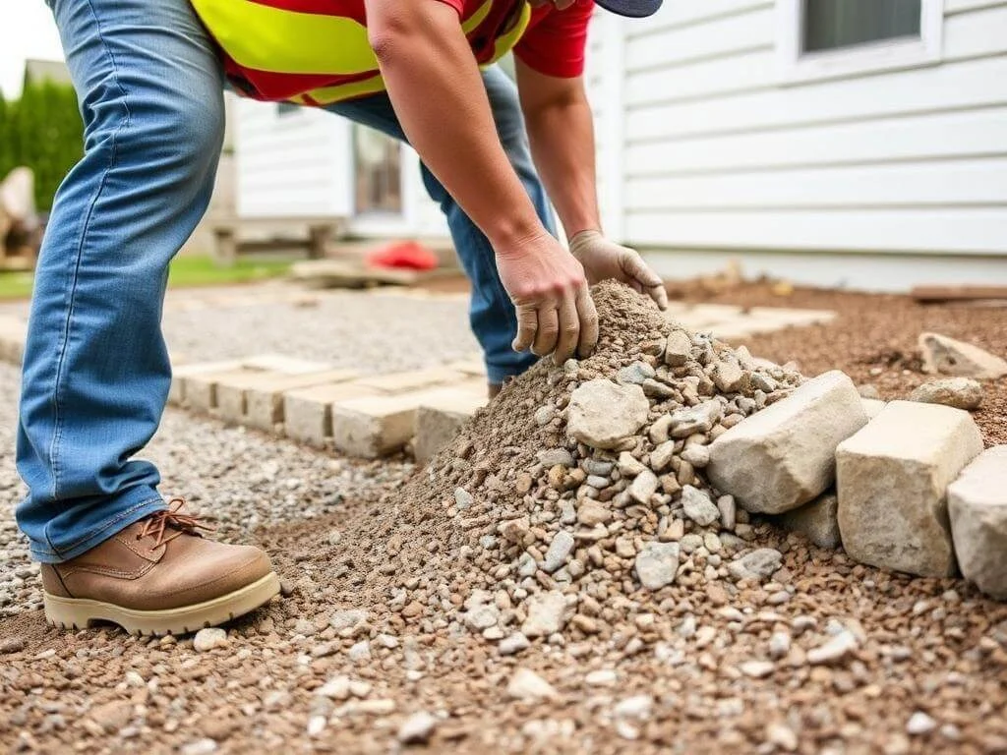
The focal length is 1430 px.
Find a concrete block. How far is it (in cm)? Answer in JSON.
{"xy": [905, 486], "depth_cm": 167.1}
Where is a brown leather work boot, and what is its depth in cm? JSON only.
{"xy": [159, 579], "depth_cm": 180.1}
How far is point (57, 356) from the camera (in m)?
1.787
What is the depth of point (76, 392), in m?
1.785
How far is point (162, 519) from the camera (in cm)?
185.0
